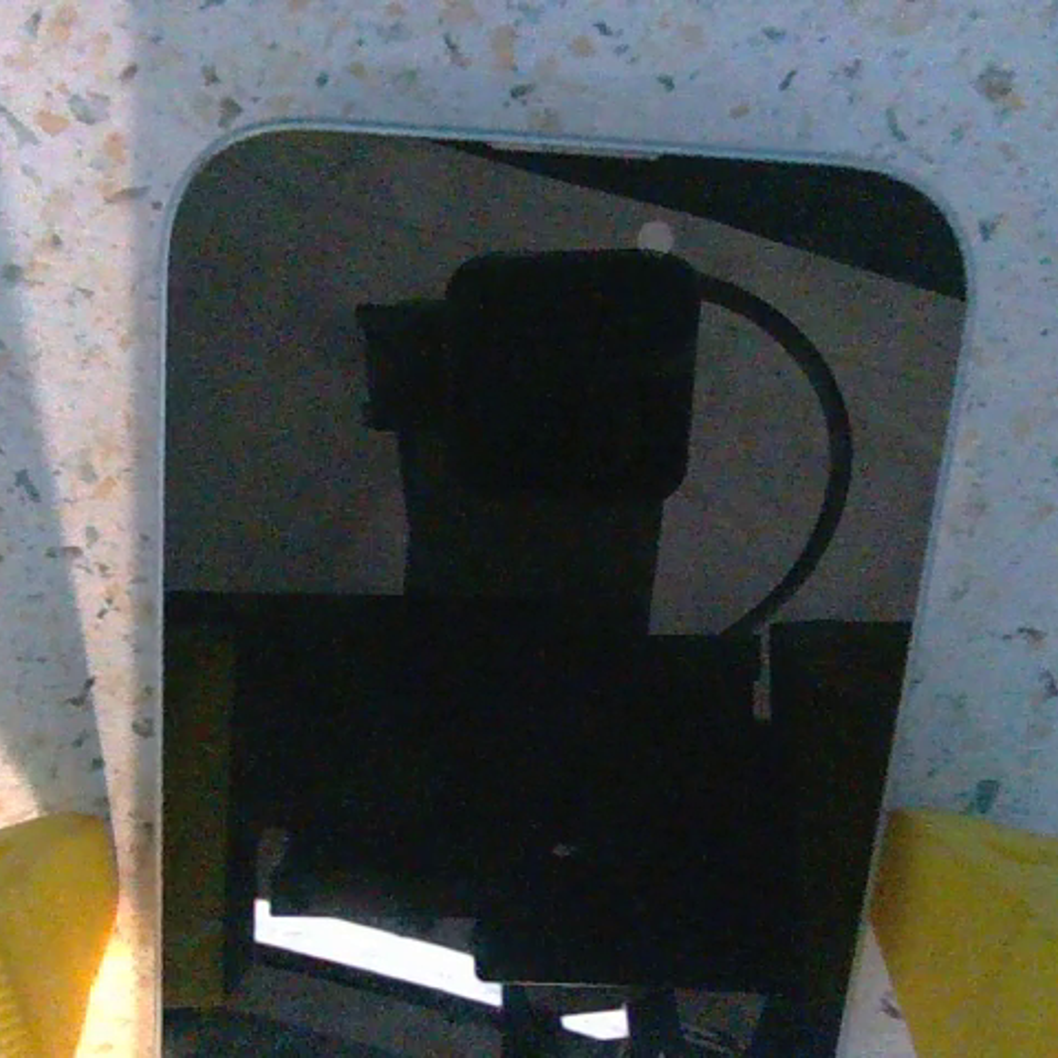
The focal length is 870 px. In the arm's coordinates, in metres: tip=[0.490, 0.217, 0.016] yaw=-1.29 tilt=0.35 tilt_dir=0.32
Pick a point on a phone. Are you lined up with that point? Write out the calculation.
Phone: at (563, 441)
Where the gripper would land: (489, 858)
Offset right in the image: about 0.008 m
Offset up in the image: about 0.045 m
Image right, in the arm's axes = (cos(yaw), sin(yaw)) = (cos(-1.29), sin(-1.29)) = (0.277, -0.961)
Image up, in the arm's axes = (-sin(yaw), cos(yaw)) = (0.961, 0.277)
Move = offset right * image right + offset up * image up = 0.008 * (0.277, -0.961) + 0.045 * (0.961, 0.277) = (0.045, 0.005) m
New position = tip + move = (0.490, 0.217) + (0.045, 0.005) = (0.535, 0.222) m
Length of the move = sqrt(0.045^2 + 0.005^2) = 0.045 m
Lined up (within 0.02 m)? 0.045 >= 0.02, so no
